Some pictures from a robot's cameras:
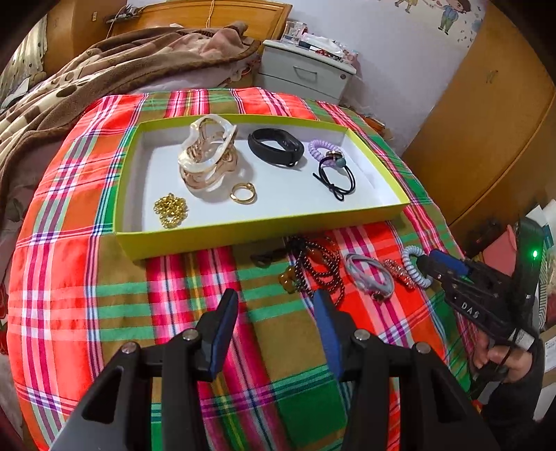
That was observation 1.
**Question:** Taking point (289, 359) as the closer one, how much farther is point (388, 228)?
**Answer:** 9.9 centimeters

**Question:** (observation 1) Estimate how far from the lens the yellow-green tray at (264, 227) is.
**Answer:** 15.0 centimeters

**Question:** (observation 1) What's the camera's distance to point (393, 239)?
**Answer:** 21.9 centimeters

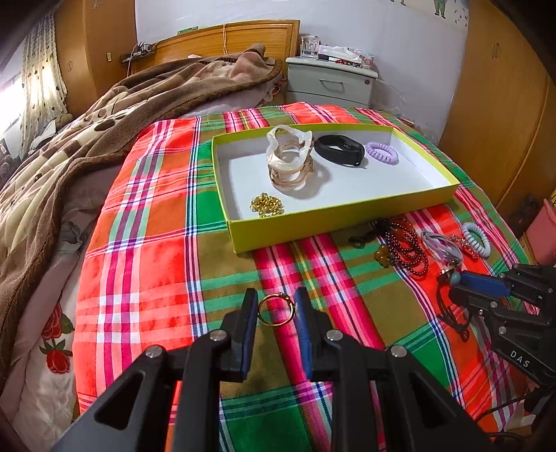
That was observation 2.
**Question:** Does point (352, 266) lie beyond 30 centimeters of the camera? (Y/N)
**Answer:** N

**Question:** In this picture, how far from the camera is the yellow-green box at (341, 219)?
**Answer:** 16.4 centimeters

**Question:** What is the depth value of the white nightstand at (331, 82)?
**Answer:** 72.8 centimeters

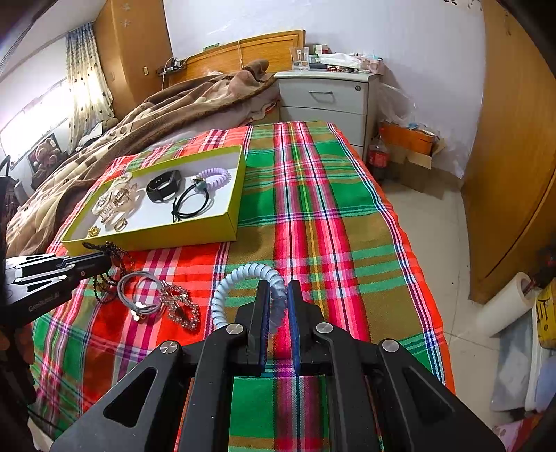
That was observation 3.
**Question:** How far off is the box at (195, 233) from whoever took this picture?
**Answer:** 18.8 centimeters

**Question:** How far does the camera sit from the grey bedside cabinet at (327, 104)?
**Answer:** 75.3 centimeters

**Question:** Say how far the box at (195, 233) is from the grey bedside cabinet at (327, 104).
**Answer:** 82.5 centimeters

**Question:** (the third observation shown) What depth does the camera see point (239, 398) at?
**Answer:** 10.7 centimeters

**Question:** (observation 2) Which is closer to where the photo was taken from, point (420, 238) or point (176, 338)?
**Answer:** Point (176, 338)

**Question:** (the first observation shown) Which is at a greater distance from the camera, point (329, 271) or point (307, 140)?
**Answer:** Point (307, 140)

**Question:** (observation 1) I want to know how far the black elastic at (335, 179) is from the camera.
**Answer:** 24.1 centimeters

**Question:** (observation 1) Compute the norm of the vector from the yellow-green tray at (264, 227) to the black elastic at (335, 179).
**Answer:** 13.7 centimeters

